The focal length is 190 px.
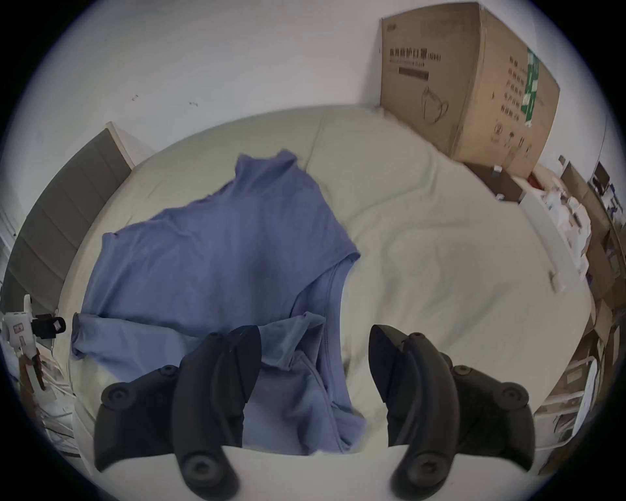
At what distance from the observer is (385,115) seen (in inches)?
23.06

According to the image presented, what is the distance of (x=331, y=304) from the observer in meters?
0.19

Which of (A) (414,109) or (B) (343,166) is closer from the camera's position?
(B) (343,166)

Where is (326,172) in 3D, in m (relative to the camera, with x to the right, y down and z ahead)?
(0.027, -0.155, 0.344)

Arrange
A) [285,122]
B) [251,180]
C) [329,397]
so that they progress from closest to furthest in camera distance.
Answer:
[329,397] < [251,180] < [285,122]

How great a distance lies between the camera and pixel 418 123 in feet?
1.56

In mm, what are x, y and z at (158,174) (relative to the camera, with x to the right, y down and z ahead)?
(-573, -282, 490)

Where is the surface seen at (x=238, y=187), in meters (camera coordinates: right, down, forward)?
(-0.143, -0.121, 0.323)

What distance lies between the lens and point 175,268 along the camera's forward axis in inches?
9.51

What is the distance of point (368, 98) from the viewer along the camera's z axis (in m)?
0.69

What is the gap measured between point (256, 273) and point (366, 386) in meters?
0.18

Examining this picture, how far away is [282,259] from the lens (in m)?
0.23

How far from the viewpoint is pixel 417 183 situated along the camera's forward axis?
314 mm

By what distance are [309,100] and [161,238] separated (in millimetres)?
862

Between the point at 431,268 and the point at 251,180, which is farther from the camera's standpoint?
the point at 251,180

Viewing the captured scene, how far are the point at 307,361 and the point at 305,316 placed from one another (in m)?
0.05

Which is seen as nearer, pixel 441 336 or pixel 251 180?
pixel 441 336

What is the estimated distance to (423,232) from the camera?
0.25 metres

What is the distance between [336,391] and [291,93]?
3.362 ft

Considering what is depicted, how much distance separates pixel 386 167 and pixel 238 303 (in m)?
0.37

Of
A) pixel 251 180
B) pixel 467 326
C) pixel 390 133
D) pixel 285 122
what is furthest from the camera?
pixel 285 122

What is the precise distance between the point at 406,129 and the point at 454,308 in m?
0.60

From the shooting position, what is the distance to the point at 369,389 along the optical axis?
148 millimetres
